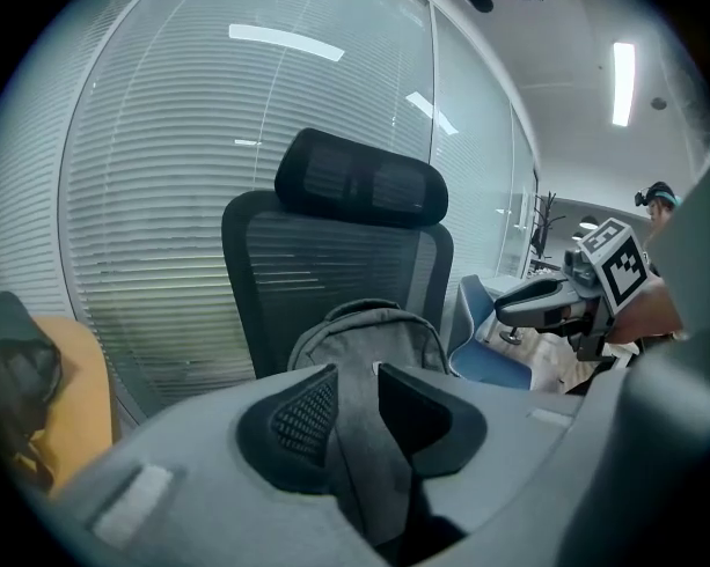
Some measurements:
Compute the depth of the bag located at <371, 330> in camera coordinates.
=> ~293 millimeters
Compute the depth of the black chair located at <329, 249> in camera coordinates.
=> ~346 millimeters
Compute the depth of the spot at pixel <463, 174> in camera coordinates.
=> ~640 millimeters
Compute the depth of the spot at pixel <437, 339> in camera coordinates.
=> ~316 millimeters
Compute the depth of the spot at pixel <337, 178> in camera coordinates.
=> ~291 millimeters
